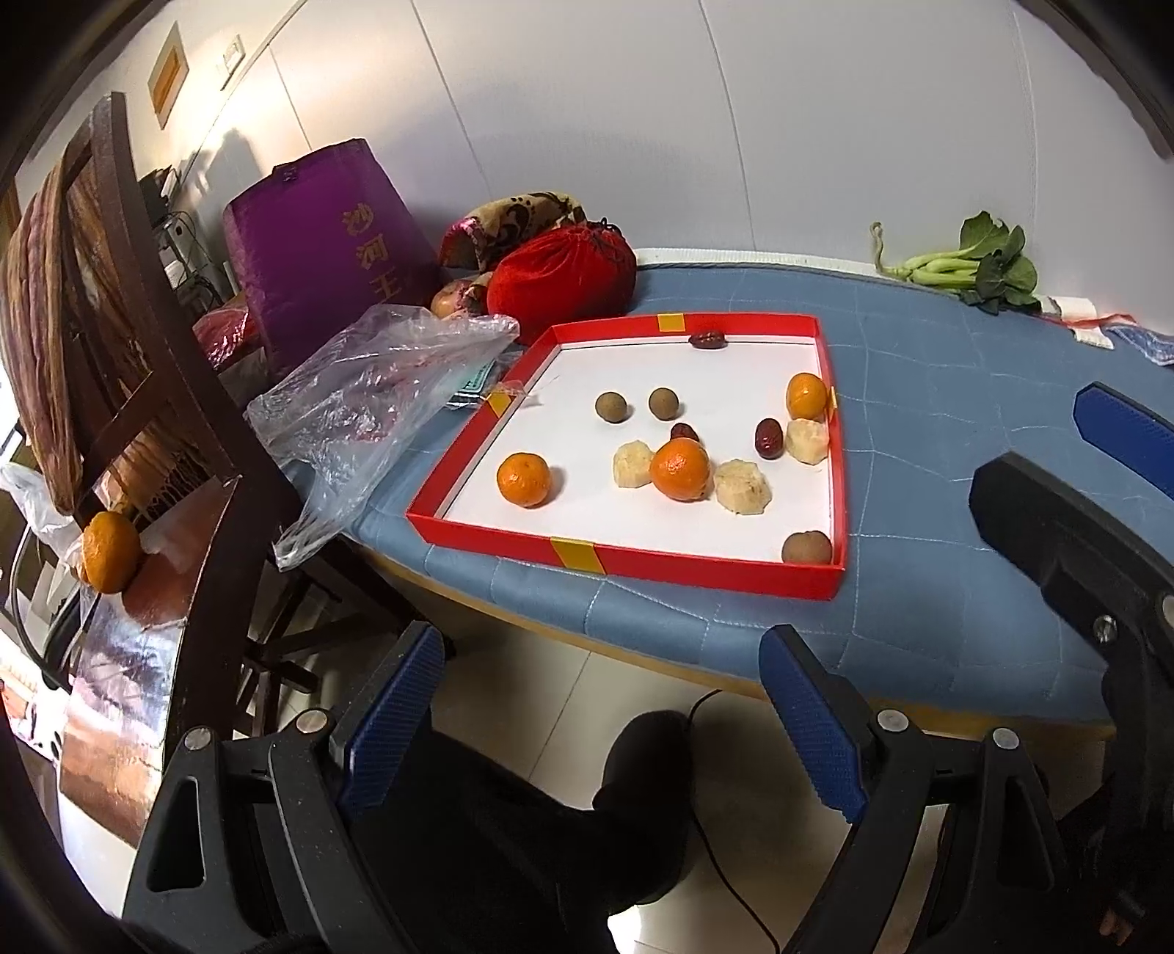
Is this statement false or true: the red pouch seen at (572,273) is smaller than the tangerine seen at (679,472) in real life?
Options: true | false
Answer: false
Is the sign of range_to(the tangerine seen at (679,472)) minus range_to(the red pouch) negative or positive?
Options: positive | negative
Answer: negative
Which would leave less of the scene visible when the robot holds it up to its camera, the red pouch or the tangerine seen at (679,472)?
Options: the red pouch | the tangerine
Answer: the red pouch
